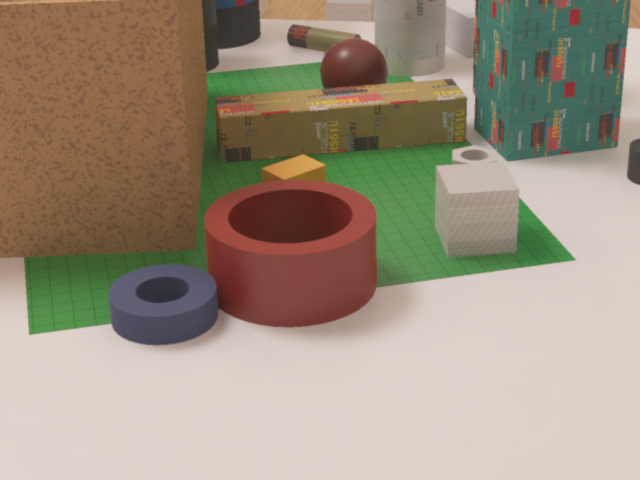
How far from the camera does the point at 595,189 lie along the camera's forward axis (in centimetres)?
91.0

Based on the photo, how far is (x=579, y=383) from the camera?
2.256 feet

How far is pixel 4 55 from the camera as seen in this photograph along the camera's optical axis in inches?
30.43

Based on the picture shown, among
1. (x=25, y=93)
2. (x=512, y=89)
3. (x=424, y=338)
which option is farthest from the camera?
(x=512, y=89)

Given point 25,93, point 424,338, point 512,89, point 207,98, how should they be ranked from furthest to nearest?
point 207,98 → point 512,89 → point 25,93 → point 424,338

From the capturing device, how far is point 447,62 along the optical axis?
1163mm

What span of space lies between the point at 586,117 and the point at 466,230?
0.199 metres

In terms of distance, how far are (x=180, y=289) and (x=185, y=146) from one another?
9.7 cm

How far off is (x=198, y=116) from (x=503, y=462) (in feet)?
1.374

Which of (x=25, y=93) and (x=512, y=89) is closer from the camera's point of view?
(x=25, y=93)

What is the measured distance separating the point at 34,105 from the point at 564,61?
0.387 metres

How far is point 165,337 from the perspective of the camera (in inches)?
28.75

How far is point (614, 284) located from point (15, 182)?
0.383m

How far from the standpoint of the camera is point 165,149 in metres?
0.806

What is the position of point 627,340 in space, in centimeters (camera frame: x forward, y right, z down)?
(72.6, 17.6, 5.7)

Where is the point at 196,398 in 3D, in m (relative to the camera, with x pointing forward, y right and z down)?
(0.683, -0.066, 0.085)

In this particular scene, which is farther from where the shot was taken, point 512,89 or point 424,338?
point 512,89

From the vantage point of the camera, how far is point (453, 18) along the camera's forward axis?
118.2cm

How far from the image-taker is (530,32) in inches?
36.00

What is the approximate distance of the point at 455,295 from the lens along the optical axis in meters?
0.777

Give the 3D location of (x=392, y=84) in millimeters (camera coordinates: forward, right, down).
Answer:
(1005, 57, -123)

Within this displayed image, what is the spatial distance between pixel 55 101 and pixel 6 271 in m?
0.117
